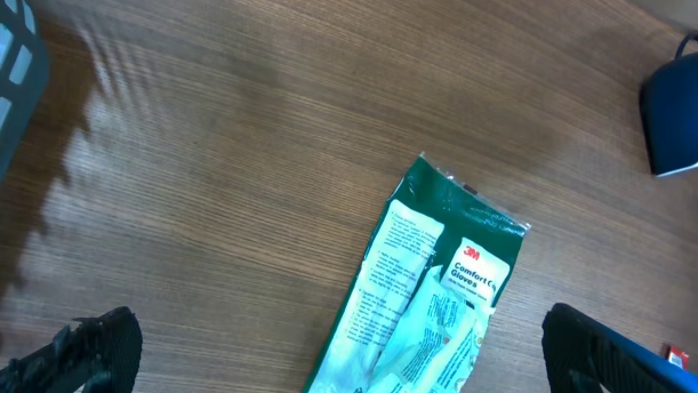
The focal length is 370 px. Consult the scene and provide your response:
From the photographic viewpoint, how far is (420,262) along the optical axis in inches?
12.08

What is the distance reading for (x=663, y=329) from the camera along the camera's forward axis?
0.395m

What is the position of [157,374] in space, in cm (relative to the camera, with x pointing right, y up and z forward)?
(-13.6, -12.6, 26.1)

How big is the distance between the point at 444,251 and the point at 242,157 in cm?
18.2

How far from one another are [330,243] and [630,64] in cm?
38.7

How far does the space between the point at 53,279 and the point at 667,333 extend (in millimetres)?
572

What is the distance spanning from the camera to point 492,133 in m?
0.349

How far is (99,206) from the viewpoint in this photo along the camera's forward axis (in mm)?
257

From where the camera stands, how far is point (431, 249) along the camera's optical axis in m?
0.310

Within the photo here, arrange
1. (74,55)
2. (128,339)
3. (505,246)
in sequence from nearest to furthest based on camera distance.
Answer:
(128,339) → (74,55) → (505,246)

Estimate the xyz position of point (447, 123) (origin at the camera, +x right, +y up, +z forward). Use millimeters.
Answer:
(89, 66, 336)

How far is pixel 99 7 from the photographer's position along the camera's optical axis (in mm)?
264

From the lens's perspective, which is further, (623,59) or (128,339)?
(623,59)

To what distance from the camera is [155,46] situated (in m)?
0.273

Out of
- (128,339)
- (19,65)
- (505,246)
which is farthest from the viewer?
(505,246)

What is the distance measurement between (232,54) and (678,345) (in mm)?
539

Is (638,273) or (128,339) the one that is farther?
(638,273)

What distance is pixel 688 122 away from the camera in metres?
0.351

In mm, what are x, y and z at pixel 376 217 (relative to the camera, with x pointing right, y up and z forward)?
(23, -18, 312)

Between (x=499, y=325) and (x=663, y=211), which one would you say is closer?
(x=499, y=325)

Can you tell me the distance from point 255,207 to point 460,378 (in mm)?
204

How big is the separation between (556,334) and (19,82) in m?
0.281

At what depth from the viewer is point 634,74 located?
40.5 centimetres
